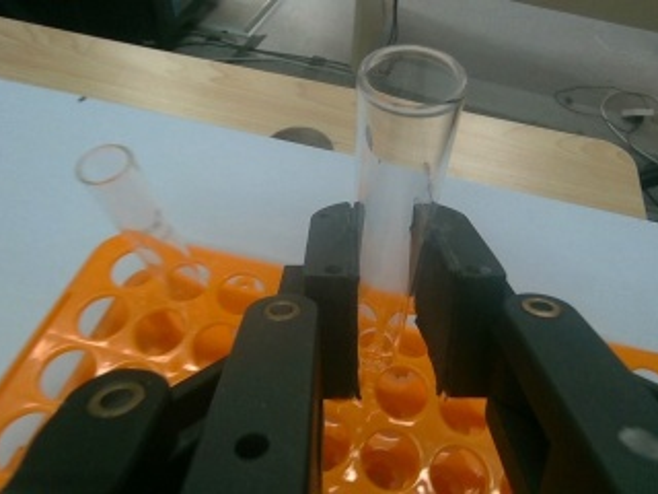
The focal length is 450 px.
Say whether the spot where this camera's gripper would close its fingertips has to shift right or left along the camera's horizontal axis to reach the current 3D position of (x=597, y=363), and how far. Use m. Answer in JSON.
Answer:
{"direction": "right", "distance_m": 0.021}

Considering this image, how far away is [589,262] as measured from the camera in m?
0.246

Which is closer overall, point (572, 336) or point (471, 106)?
point (572, 336)

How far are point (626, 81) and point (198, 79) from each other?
178.9 centimetres

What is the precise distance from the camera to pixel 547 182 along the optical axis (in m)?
0.312

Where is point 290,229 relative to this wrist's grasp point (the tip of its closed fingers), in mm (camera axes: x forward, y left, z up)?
(143, 36, 16)

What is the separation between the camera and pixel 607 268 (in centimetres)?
24.3

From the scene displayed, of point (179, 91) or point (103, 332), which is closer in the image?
point (103, 332)

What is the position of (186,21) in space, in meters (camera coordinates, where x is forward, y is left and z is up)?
(1.585, 0.498, 0.789)

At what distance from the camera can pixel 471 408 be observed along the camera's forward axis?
15.0 cm

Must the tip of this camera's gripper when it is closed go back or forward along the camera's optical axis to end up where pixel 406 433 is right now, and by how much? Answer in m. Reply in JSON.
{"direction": "forward", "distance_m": 0.033}

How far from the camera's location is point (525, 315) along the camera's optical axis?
69 millimetres

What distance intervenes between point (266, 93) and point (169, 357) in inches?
10.37

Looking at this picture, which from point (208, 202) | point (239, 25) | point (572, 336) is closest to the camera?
point (572, 336)

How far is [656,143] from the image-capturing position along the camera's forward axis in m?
1.388

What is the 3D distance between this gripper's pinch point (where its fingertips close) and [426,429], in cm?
6.6

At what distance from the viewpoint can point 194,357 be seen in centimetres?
16.0

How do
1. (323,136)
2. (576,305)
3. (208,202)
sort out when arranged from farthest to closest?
1. (323,136)
2. (208,202)
3. (576,305)

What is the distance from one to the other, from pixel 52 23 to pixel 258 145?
1.396 metres

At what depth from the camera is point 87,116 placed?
1.012ft

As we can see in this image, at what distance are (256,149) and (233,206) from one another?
0.051 meters

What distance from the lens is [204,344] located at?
163 mm

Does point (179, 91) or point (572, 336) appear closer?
point (572, 336)

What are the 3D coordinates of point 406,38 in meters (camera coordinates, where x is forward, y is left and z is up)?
(1.705, -0.299, 0.806)

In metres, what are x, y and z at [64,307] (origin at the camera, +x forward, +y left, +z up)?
(0.170, 0.097, -0.022)

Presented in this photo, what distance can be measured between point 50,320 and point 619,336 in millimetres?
256

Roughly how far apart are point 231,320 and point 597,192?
275 millimetres
